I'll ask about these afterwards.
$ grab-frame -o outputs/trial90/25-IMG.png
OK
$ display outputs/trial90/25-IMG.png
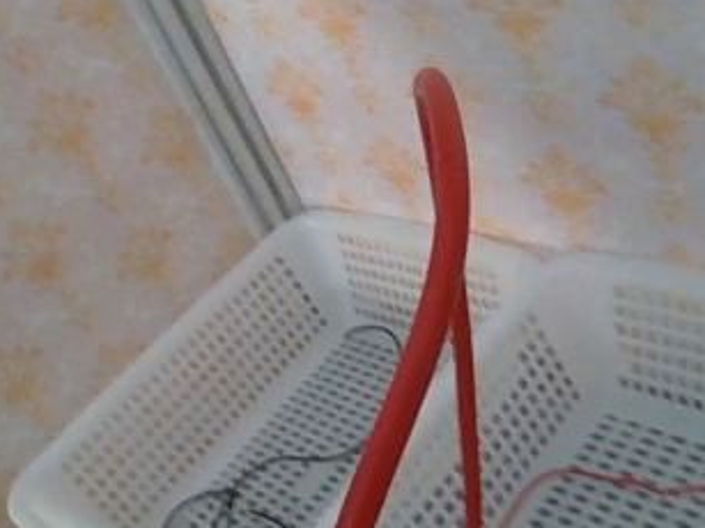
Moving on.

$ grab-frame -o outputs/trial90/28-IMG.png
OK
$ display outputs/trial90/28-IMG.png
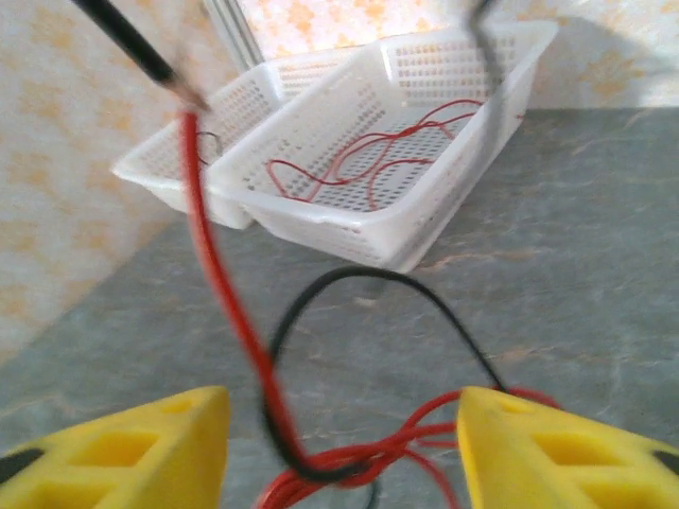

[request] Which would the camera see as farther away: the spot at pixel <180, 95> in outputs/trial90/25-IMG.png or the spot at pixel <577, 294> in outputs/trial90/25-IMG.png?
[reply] The spot at pixel <180, 95> in outputs/trial90/25-IMG.png
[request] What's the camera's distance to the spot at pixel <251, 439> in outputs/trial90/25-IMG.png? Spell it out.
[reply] Seventy-two centimetres
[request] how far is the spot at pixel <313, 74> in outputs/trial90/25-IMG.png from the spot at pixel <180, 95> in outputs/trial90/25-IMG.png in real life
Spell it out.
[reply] Twelve centimetres
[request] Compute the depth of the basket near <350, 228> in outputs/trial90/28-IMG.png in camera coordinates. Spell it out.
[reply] Thirty centimetres
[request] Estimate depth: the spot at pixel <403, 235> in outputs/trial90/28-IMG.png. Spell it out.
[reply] Thirty-three centimetres
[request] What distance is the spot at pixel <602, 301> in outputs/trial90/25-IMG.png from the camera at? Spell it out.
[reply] Fifty-eight centimetres
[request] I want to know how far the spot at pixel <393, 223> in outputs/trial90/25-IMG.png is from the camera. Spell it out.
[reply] Seventy-one centimetres
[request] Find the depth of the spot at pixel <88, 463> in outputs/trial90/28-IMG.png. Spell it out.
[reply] Seven centimetres
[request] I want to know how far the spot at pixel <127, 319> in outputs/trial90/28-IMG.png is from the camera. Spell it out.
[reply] Forty-nine centimetres
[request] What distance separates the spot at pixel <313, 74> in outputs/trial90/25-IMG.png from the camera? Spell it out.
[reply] Sixty-six centimetres
